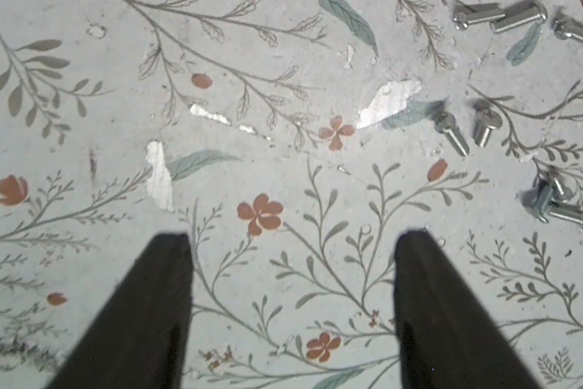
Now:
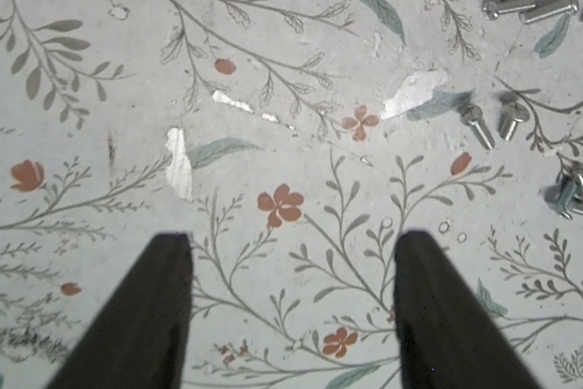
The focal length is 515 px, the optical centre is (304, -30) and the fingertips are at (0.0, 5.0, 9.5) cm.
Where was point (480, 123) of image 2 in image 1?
[454, 130]
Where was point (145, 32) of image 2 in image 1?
[123, 49]
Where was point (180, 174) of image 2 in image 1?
[161, 186]
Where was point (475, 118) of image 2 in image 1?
[449, 125]
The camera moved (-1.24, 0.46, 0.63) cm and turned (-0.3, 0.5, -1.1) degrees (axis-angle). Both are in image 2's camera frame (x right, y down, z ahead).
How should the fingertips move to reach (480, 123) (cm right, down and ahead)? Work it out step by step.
In image 1: (454, 130)
Lens distortion: small
Corrected for the turn = (454, 130) rotated by (0.3, -0.5, 1.1) degrees = (446, 129)
Parallax in x = 446 - 480 = -34 px
Pixels from centre = 446 - 304 = 142 px
Depth = (focal length * move right - pixels from centre * move ahead) / parallax = (515 * (-1.24) - 142 * 0.63) / (-34) = (-638.6 - 89.46) / (-34) = -728.06 / (-34) = 21.4 cm
Right of the camera ≈ 7.3 cm
Down from the camera ≈ 6.0 cm
From the fingertips = (right, down, depth) - fingertips = (7.3, 6.0, 21.4) - (0.0, 5.0, 9.5) = (7.3, 1.0, 11.9) cm
Between the fingers? no
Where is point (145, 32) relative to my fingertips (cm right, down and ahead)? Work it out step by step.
In image 1: (123, 49)
Lens distortion: small
Corrected for the turn = (123, 49) rotated by (0.3, -0.5, 1.1) degrees = (117, 43)
Parallax in x = 117 - 145 = -28 px
Pixels from centre = 117 - 304 = -187 px
Depth = (focal length * move right - pixels from centre * move ahead) / parallax = (515 * (-1.24) - (-187) * 0.63) / (-28) = (-638.6 - (-117.81)) / (-28) = -520.79 / (-28) = 18.6 cm
Right of the camera = (x - centre x) * depth / focal length = (145 - 304) * 18.6 / 515 = -5.7 cm
Down from the camera = (y - centre y) * depth / focal length = (32 - (-30)) * 18.6 / 515 = 2.2 cm
From the fingertips = (right, down, depth) - fingertips = (-5.7, 2.2, 18.6) - (0.0, 5.0, 9.5) = (-5.7, -2.8, 9.1) cm
Between the fingers? no
